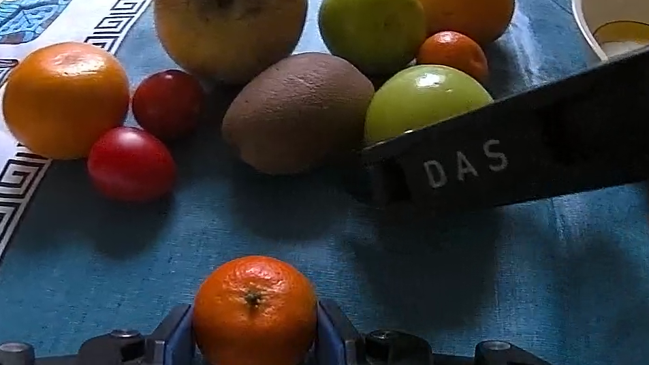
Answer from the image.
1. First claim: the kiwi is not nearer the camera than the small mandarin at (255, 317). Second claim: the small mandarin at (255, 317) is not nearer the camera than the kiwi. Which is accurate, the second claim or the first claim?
The first claim
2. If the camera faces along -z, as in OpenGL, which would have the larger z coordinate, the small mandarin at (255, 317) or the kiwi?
The small mandarin
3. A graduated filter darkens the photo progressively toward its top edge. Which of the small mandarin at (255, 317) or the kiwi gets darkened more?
The kiwi
